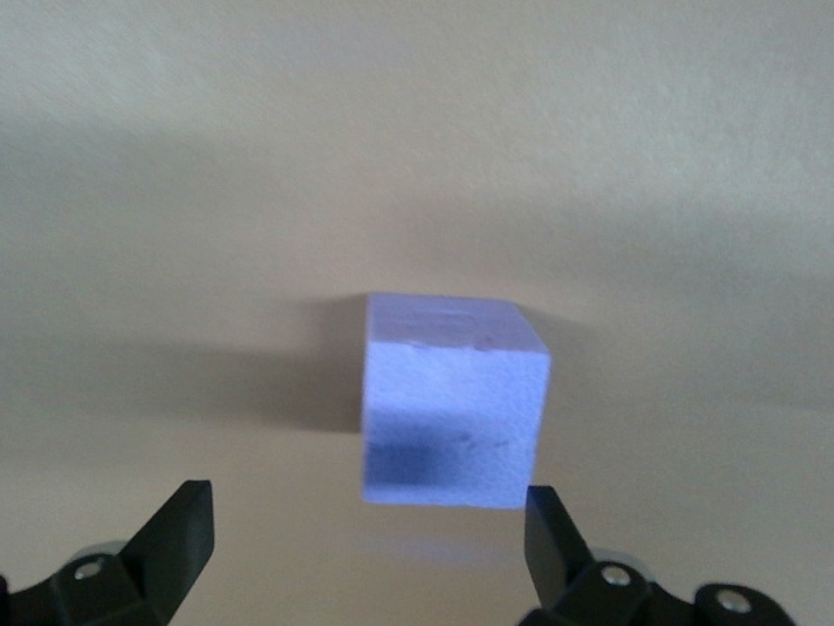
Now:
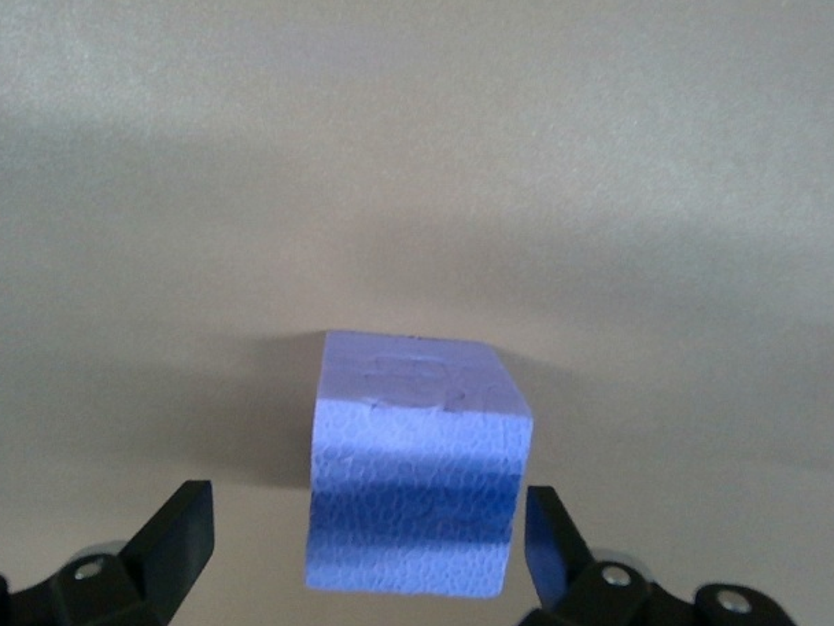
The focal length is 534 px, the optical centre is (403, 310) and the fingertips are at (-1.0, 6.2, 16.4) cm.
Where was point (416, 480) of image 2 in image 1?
[454, 409]
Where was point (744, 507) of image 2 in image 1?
[745, 444]
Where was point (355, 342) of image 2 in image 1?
[395, 301]
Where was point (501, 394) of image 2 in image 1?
[522, 337]
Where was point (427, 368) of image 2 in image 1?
[458, 320]
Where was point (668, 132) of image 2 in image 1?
[665, 107]
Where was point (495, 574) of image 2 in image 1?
[521, 488]
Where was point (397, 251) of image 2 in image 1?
[427, 222]
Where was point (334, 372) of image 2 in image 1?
[380, 323]
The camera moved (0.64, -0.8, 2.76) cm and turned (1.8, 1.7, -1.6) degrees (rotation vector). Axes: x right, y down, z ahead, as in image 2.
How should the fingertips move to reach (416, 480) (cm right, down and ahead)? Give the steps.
Same point in image 1: (454, 409)
Lens distortion: small
With the camera's turn undone = (454, 409) rotated by (-1.8, -1.7, 1.6) degrees = (435, 427)
Shift in y = 427 - 480 = -53 px
Pixels from centre = 427 - 310 = 117 px
Depth = (focal length × move down - pixels from centre × move ahead) / shift = (534 × (-0.8) - 117 × 2.76) / (-53) = (-427.2 - 322.92) / (-53) = -750.12 / (-53) = 14.2 cm
Right of the camera = (x - centre x) × depth / focal length = (416 - 403) × 14.2 / 534 = 0.3 cm
Down from the camera = (y - centre y) × depth / focal length = (480 - 310) × 14.2 / 534 = 4.5 cm
From the fingertips = (right, down, depth) - fingertips = (0.3, 4.5, 14.2) - (-1.0, 6.2, 16.4) = (1.3, -1.7, -2.2) cm
Between the fingers? no
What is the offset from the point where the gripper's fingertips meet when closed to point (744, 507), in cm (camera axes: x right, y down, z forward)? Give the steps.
Same point in image 1: (745, 444)
Lens distortion: small
With the camera's turn undone = (745, 444) rotated by (-1.8, -1.7, 1.6) degrees = (722, 469)
Shift in y = 469 - 507 = -38 px
Pixels from centre = 469 - 310 = 159 px
Depth = (focal length × move down - pixels from centre × move ahead) / shift = (534 × (-0.8) - 159 × 2.76) / (-38) = (-427.2 - 438.84) / (-38) = -866.04 / (-38) = 22.8 cm
Right of the camera ≈ 14.7 cm
Down from the camera ≈ 8.5 cm
From the fingertips = (right, down, depth) - fingertips = (14.7, 8.5, 22.8) - (-1.0, 6.2, 16.4) = (15.7, 2.3, 6.4) cm
Between the fingers? no
